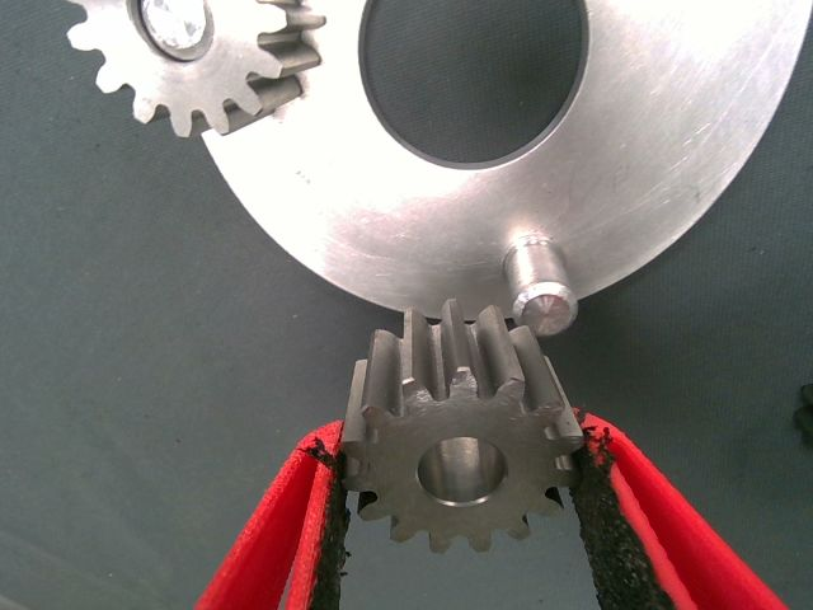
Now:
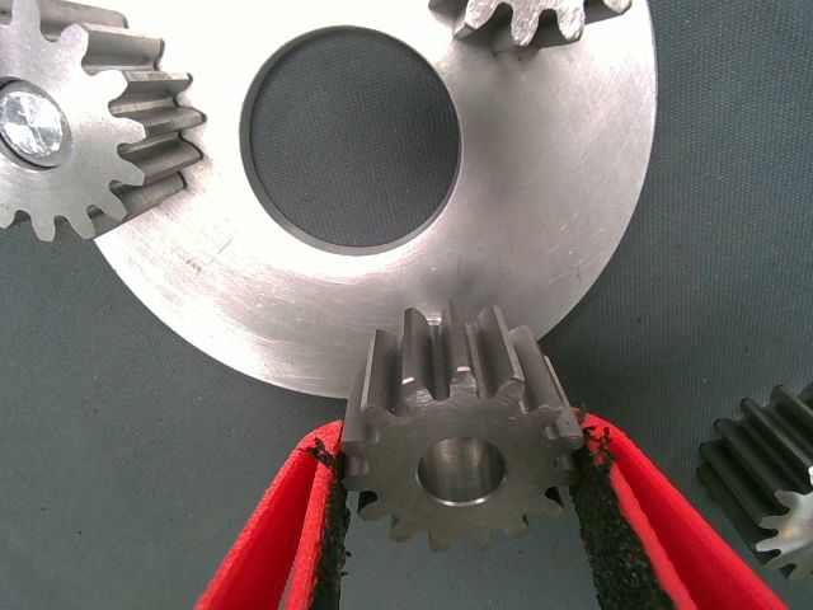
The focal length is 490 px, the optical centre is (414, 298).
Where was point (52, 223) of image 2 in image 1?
[189, 117]
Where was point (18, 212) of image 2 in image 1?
[158, 107]
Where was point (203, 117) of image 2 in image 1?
[324, 19]
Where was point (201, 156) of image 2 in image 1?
[319, 61]
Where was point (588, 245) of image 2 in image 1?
[712, 163]
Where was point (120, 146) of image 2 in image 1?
[259, 36]
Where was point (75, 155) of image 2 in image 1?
[216, 46]
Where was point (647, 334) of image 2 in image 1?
[759, 266]
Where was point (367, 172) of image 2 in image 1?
[482, 81]
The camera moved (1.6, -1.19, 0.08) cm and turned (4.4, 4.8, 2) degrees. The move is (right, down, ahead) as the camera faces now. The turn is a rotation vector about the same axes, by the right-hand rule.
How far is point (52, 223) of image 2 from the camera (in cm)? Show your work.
Same point in image 1: (189, 117)
Lens distortion: small
Without the rotation = (189, 117) rotated by (-4.4, -4.8, -2) degrees = (138, 161)
Shift in x = 138 - 52 = 86 px
Pixels from centre = 138 - 414 = -276 px
Depth = (focal length * move right - pixels from centre * move ahead) / shift = (490 * 1.6 - (-276) * 0.08) / 86 = (784 - (-22.08)) / 86 = 806.08 / 86 = 9.4 cm
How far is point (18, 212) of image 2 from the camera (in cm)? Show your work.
Same point in image 1: (158, 107)
Lens distortion: small
Without the rotation = (158, 107) rotated by (-4.4, -4.8, -2) degrees = (105, 151)
Shift in x = 105 - 18 = 87 px
Pixels from centre = 105 - 414 = -309 px
Depth = (focal length * move right - pixels from centre * move ahead) / shift = (490 * 1.6 - (-309) * 0.08) / 87 = (784 - (-24.72)) / 87 = 808.72 / 87 = 9.3 cm
